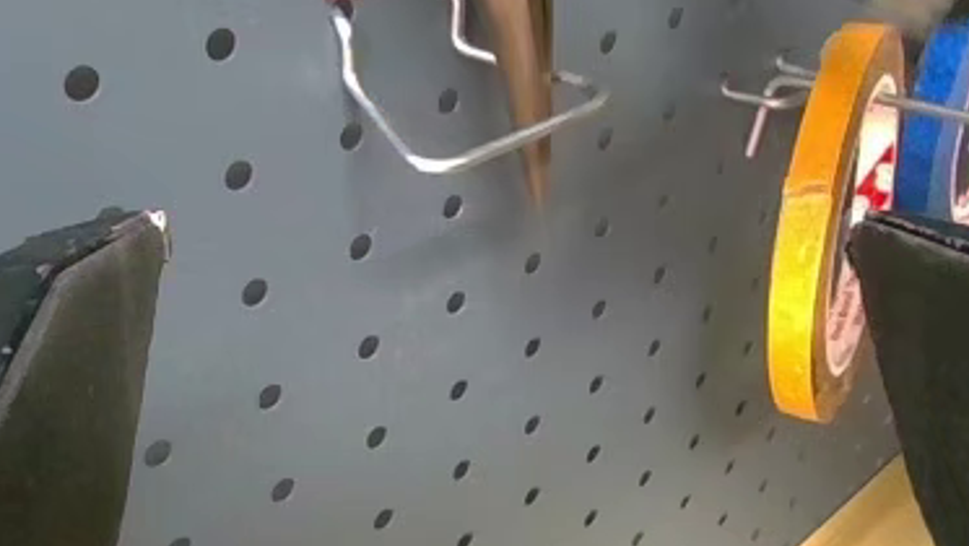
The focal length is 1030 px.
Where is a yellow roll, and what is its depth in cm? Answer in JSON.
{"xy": [845, 154], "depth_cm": 22.9}
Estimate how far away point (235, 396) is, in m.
0.20
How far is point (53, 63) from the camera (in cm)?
15.3
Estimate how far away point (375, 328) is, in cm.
21.3
